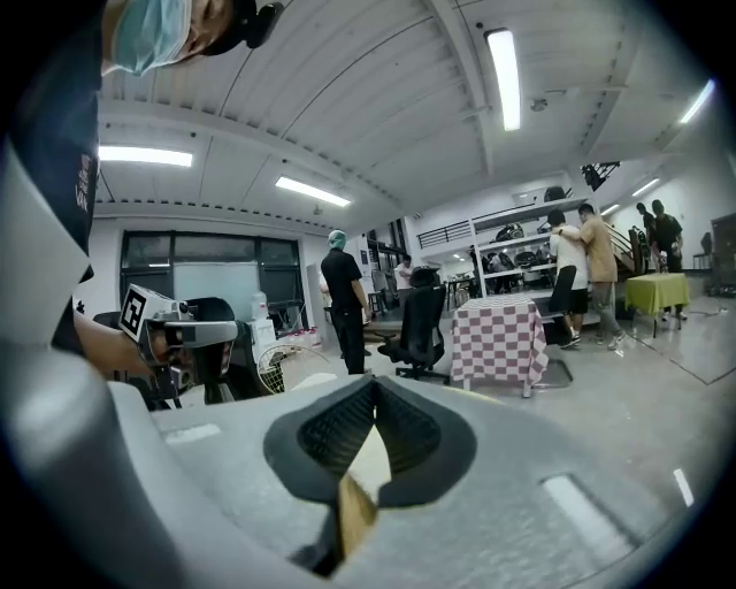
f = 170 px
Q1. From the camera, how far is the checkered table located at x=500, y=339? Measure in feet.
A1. 3.6

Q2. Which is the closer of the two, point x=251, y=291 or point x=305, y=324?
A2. point x=251, y=291

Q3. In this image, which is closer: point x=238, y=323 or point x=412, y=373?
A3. point x=238, y=323

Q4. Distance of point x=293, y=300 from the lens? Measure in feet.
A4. 12.8

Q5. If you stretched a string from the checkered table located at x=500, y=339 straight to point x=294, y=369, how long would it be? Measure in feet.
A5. 9.0

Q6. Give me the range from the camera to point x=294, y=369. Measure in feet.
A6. 8.2

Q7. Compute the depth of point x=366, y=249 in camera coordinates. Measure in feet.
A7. 18.0

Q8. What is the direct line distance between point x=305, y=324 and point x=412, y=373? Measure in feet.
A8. 10.2

